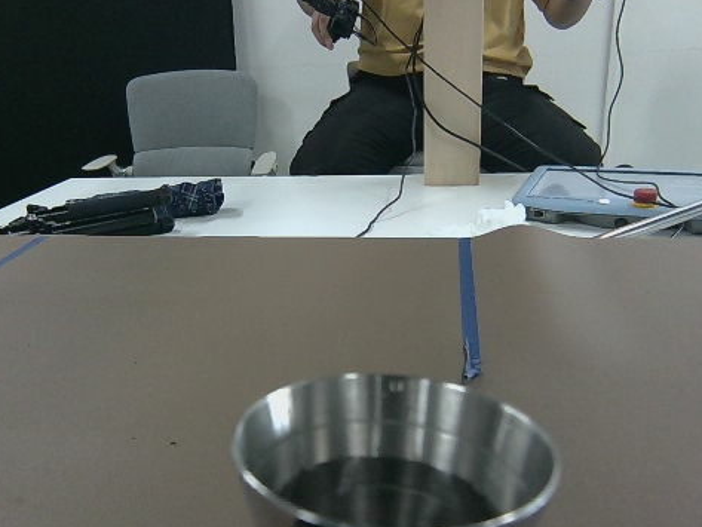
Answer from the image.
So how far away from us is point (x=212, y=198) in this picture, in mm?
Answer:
Depth: 1074 mm.
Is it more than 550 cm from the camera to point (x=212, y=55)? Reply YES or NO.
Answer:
NO.
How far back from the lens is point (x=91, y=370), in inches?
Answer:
It's roughly 16.0 in from the lens.
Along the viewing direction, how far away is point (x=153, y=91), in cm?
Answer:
222.6 cm or so.
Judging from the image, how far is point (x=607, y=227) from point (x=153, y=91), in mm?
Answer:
Straight line: 1693 mm.
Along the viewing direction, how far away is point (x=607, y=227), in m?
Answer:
Its depth is about 0.950 m.
